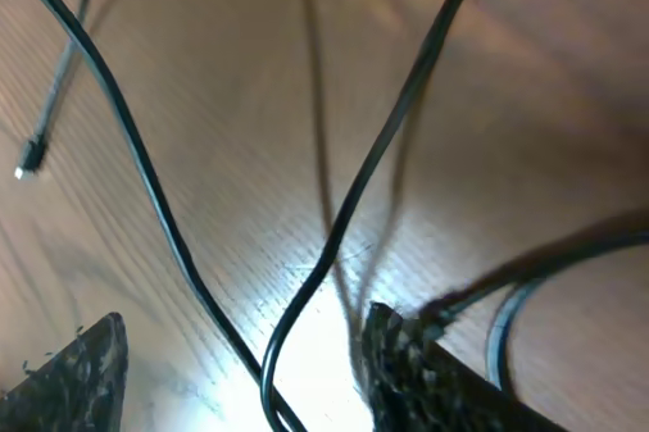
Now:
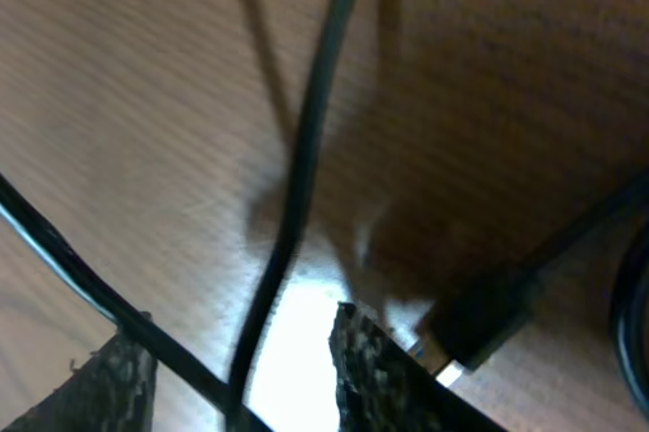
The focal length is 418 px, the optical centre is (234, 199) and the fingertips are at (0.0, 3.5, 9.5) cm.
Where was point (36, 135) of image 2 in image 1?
[161, 164]
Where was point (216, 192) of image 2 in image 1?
[276, 228]
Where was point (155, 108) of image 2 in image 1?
[250, 168]
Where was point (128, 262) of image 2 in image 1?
[204, 262]
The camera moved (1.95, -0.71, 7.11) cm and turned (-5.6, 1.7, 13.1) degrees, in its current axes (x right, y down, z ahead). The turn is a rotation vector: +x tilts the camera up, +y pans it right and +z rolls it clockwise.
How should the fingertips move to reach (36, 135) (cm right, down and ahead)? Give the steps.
Match in image 1: (161, 164)
Lens distortion: small
Corrected for the turn = (161, 164) rotated by (5.6, -1.7, -13.1) degrees = (137, 142)
Disparity in x = 137 - 36 = 101 px
Pixels from centre = 137 - 234 = -97 px
Depth = (focal length * move right - pixels from centre * move ahead) / disparity = (418 * 1.95 - (-97) * 7.11) / 101 = (815.1 - (-689.67)) / 101 = 1504.77 / 101 = 14.9 cm
Right of the camera = (x - centre x) * depth / focal length = (36 - 234) * 14.9 / 418 = -7.1 cm
Down from the camera = (y - centre y) * depth / focal length = (135 - 199) * 14.9 / 418 = -2.3 cm
From the fingertips = (right, down, depth) - fingertips = (-7.1, -2.3, 14.9) - (0.0, 3.5, 9.5) = (-7.1, -5.8, 5.4) cm
Would the fingertips close on that exact spot? no
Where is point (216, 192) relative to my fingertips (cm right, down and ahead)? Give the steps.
Match in image 1: (276, 228)
Lens distortion: small
Corrected for the turn = (276, 228) rotated by (5.6, -1.7, -13.1) degrees = (264, 179)
Disparity in x = 264 - 216 = 48 px
Pixels from centre = 264 - 234 = 30 px
Depth = (focal length * move right - pixels from centre * move ahead) / disparity = (418 * 1.95 - 30 * 7.11) / 48 = (815.1 - 213.3) / 48 = 601.8 / 48 = 12.5 cm
Right of the camera = (x - centre x) * depth / focal length = (216 - 234) * 12.5 / 418 = -0.5 cm
Down from the camera = (y - centre y) * depth / focal length = (192 - 199) * 12.5 / 418 = -0.2 cm
From the fingertips = (right, down, depth) - fingertips = (-0.5, -0.2, 12.5) - (0.0, 3.5, 9.5) = (-0.5, -3.7, 3.0) cm
Would the fingertips close on that exact spot? no
